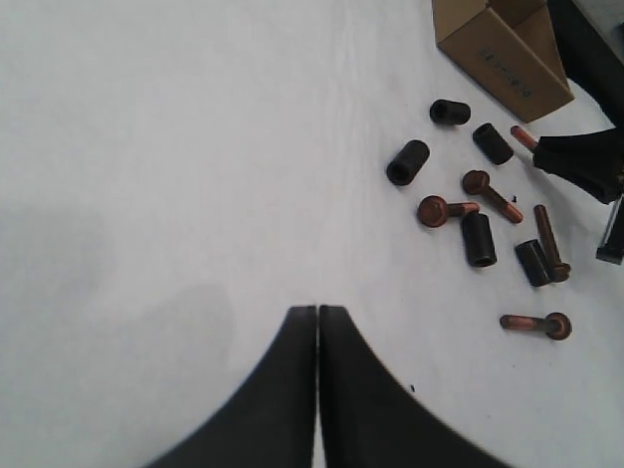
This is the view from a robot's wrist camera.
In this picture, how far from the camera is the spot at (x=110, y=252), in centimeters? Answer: Maybe 17.7 cm.
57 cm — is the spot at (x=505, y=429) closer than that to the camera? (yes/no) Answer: Yes
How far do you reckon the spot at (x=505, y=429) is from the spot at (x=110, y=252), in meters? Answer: Just about 0.245 m.
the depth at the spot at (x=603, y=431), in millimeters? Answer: It's about 376 mm away.
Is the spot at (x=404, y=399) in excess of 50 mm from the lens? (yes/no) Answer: Yes
